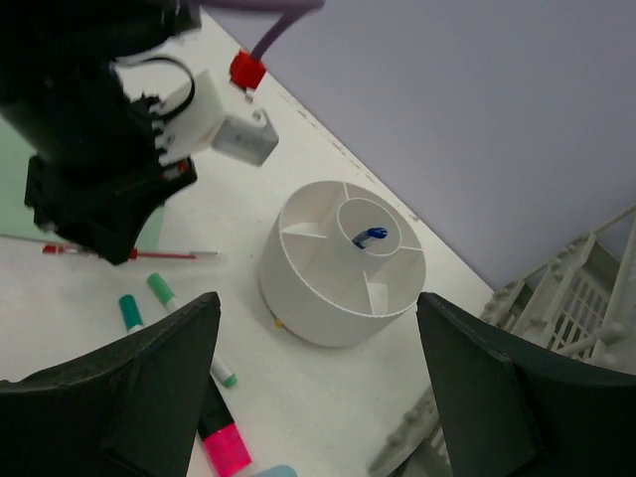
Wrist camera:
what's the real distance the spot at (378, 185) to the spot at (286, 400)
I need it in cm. about 33.7 cm
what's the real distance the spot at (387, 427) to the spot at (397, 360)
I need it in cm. about 7.1 cm
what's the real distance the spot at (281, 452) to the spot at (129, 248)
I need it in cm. about 20.4 cm
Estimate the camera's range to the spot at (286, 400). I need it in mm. about 342 mm
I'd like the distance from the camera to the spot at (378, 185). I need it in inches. about 22.4 in
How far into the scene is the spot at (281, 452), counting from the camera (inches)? about 12.5 in
